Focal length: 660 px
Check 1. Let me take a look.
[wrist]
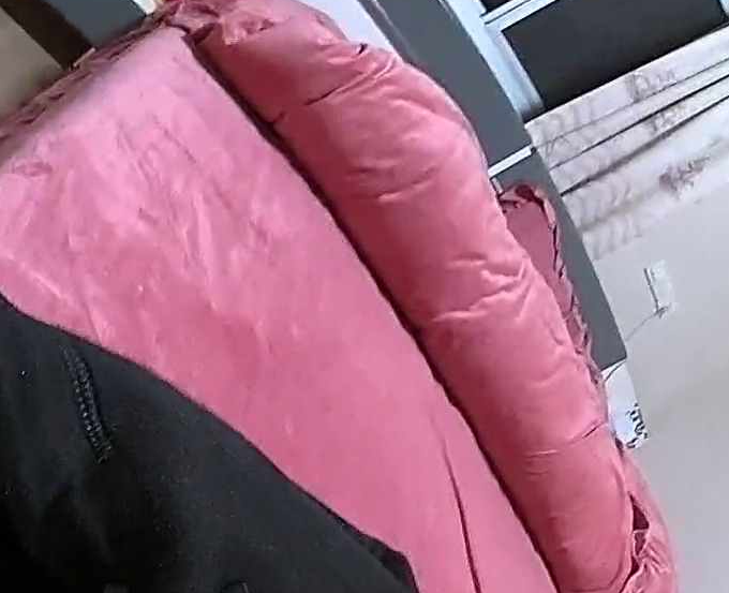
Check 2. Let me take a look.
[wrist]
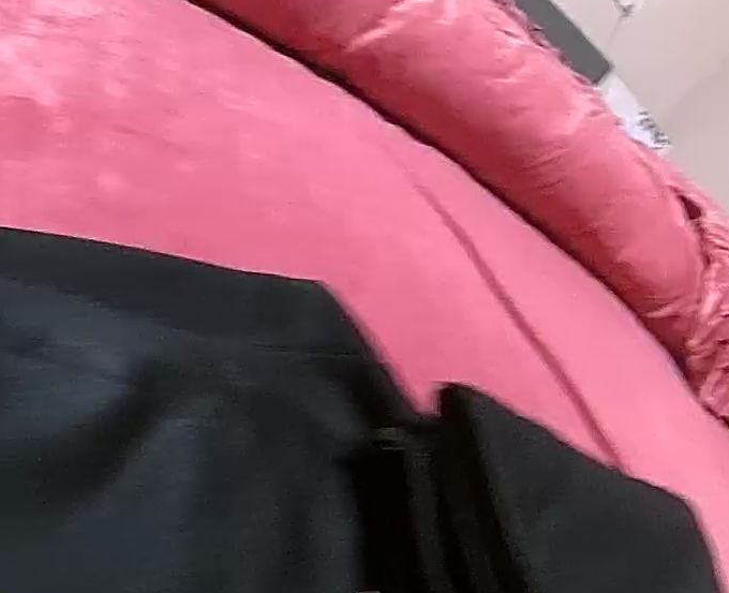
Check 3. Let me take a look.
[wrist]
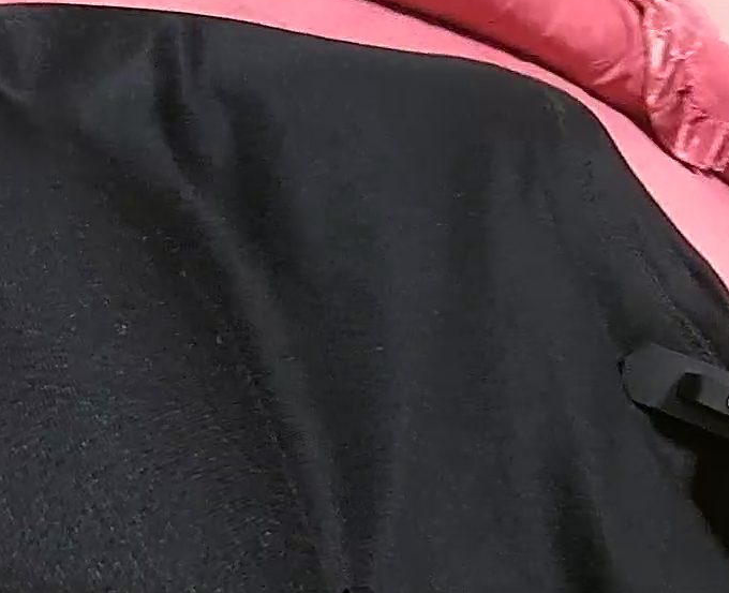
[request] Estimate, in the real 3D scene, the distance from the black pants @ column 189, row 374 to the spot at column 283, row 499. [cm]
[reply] 2.5cm
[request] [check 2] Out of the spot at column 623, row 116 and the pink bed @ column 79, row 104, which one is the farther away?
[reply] the spot at column 623, row 116
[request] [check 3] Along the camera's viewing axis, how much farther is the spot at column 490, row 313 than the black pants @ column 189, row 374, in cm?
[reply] 7.7cm
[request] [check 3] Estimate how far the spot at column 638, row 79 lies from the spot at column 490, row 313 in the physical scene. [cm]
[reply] 82.3cm
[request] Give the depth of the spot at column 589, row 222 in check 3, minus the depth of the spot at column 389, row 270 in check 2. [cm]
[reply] -18.4cm
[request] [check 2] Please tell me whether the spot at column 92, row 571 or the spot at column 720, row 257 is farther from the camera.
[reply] the spot at column 720, row 257
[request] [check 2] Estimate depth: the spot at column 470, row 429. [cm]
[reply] 21.3cm
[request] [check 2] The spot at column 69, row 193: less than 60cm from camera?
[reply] yes
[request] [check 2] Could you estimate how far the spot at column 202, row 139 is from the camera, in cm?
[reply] 37.0cm
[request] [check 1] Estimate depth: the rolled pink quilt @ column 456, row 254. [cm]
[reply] 82.4cm
